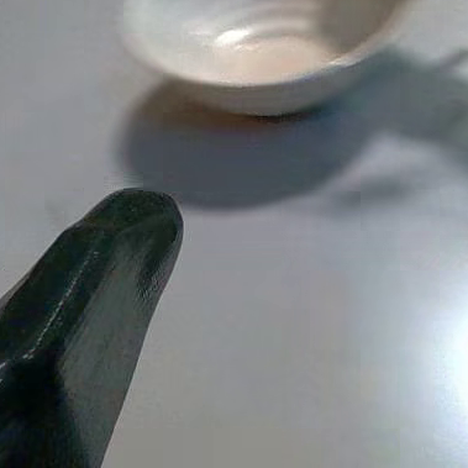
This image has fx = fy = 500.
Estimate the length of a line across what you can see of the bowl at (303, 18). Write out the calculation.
True size ≈ 15.3 cm
Edges: (124, 40), (402, 6)
Size in the image = √((402 − 124)² + (40 − 6)²) = 280 px
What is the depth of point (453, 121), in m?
0.261
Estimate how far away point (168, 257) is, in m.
0.094
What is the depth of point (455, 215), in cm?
21.8
